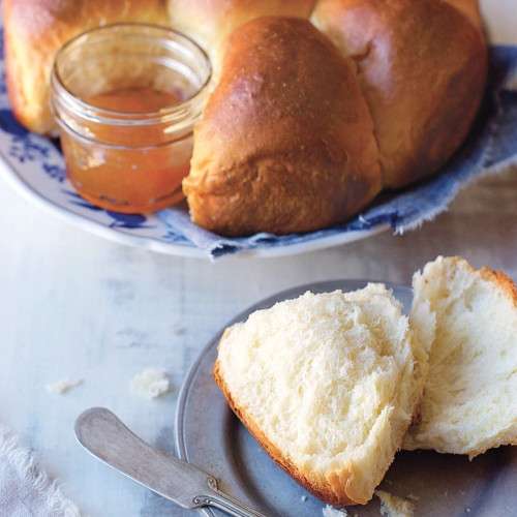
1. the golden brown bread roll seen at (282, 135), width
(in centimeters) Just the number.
7.8
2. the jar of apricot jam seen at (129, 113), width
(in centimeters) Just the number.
6.8
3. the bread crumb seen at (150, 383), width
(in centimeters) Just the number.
1.2
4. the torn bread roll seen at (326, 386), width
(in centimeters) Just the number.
7.9
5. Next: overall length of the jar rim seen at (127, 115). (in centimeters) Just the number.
7.1
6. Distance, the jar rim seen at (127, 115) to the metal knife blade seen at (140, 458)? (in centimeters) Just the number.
15.8
